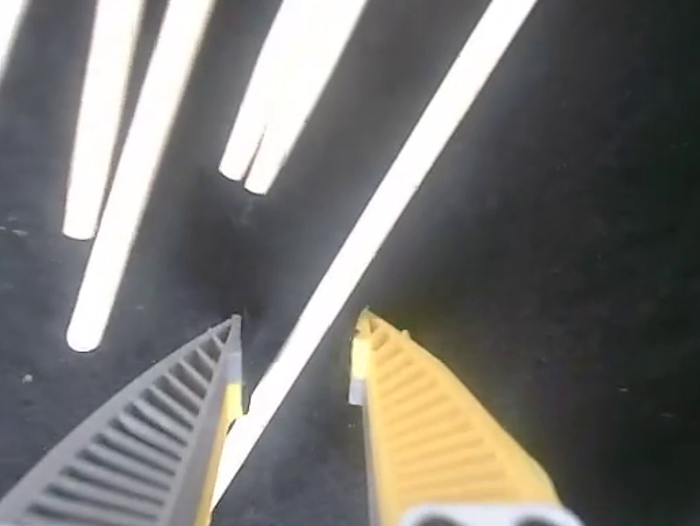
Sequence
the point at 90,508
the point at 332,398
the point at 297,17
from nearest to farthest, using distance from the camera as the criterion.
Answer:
the point at 90,508
the point at 297,17
the point at 332,398

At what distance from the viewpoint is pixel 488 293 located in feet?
0.418

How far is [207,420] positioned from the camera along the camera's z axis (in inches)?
3.96

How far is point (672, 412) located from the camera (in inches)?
5.60

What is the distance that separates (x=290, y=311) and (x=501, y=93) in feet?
0.191

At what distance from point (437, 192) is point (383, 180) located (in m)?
0.011

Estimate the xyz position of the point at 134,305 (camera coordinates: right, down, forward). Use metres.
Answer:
(-0.044, 0.009, 0.124)

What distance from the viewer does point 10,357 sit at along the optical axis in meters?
0.127

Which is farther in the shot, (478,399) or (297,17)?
(478,399)

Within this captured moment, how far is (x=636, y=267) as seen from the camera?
5.01 inches

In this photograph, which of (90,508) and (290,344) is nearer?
(90,508)

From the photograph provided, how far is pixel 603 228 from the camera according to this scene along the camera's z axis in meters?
0.123

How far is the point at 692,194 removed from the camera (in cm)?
12.1

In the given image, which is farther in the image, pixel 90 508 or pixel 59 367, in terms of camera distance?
pixel 59 367

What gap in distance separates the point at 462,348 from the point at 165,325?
6.2cm

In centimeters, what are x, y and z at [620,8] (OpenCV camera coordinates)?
(4.6, -4.3, 10.7)

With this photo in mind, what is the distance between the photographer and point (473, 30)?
0.107m

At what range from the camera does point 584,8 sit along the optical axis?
10.7 cm

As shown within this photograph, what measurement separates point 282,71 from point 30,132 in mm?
47

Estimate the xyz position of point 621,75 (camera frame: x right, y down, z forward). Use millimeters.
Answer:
(48, -33, 111)

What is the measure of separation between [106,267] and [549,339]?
0.091 metres

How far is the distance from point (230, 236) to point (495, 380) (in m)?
0.065

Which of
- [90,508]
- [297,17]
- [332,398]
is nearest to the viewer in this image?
[90,508]
